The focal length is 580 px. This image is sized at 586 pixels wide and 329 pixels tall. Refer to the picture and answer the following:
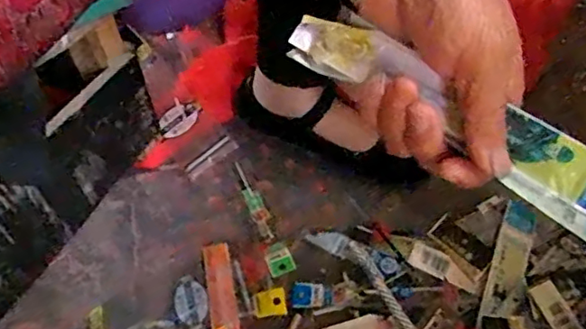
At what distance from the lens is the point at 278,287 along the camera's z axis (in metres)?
0.561

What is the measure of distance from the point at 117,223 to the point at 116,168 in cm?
7.4

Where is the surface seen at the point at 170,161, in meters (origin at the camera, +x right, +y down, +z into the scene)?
(-0.136, -0.003, 0.659)

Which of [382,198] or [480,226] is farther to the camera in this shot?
[382,198]

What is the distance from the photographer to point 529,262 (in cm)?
53.3

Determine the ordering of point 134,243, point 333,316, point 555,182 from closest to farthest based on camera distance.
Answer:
point 555,182
point 333,316
point 134,243

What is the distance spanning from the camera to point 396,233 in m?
0.615

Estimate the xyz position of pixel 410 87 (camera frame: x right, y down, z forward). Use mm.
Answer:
(49, -32, 235)

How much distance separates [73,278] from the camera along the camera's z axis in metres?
0.585

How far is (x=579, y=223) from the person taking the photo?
0.785 feet

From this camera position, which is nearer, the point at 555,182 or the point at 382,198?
the point at 555,182

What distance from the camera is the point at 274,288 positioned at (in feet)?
1.840

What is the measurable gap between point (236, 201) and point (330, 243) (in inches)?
4.66

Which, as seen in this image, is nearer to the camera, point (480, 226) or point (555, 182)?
point (555, 182)

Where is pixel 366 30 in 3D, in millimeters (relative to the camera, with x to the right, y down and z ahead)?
(33, -60, 254)

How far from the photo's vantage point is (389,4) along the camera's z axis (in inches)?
9.42

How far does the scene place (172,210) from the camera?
631 millimetres

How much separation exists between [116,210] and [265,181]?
160mm

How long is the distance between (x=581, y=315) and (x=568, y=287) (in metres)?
0.027

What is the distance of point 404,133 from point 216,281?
1.196 ft

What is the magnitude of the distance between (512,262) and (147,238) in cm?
36.7

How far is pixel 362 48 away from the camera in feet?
0.845

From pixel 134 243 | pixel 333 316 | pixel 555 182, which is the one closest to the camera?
pixel 555 182
